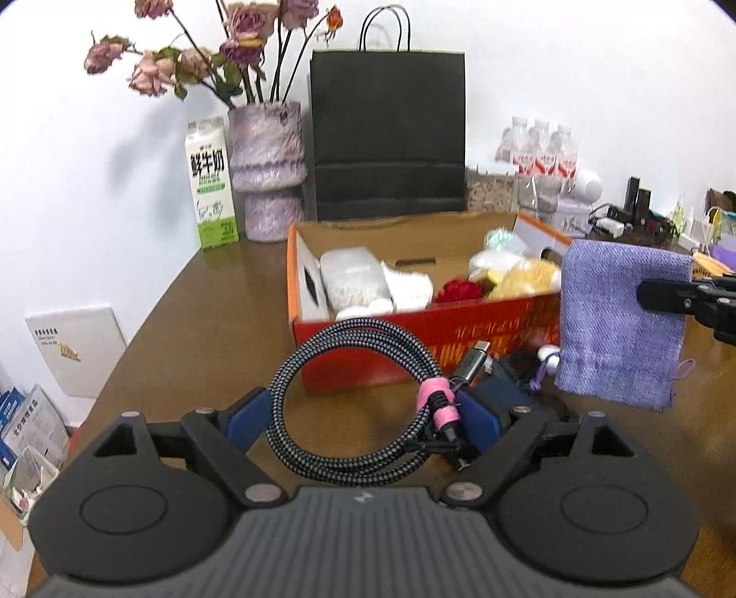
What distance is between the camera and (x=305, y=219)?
621mm

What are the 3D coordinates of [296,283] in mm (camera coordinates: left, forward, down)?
(57, 280, -20)

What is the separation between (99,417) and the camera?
23.3 centimetres

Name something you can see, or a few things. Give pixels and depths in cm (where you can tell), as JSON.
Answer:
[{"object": "black paper bag", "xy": [389, 134], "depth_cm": 51.3}, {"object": "pink tie", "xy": [434, 393]}, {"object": "green-and-white milk carton", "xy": [210, 183], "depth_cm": 52.9}, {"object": "purple woven cloth pouch", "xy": [620, 322], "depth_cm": 18.5}]

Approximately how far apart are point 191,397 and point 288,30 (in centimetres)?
49.2

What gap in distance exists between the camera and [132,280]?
2.300 ft

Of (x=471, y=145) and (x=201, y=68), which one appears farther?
(x=471, y=145)

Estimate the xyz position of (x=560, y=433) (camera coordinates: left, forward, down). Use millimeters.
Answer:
(-55, 81, 35)

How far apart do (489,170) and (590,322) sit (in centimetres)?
43.5

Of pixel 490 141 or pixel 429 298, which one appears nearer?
pixel 429 298

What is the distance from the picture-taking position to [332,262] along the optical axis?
38.5 centimetres

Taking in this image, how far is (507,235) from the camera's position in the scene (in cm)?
41.0

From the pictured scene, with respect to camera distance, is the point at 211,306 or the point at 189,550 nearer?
the point at 189,550

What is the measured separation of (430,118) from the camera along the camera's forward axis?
498 millimetres

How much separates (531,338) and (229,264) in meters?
0.44

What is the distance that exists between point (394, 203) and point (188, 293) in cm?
36.3

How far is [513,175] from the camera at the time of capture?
1.819 ft

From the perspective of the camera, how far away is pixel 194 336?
0.34 metres
